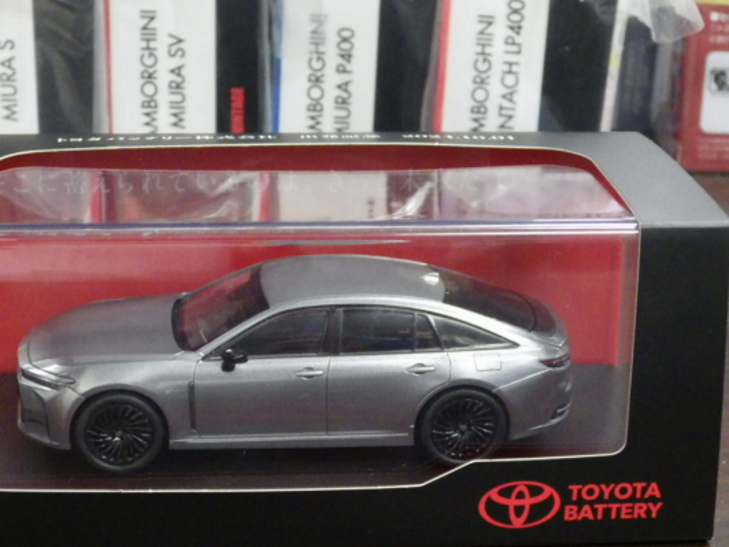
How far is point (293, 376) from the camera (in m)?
0.362
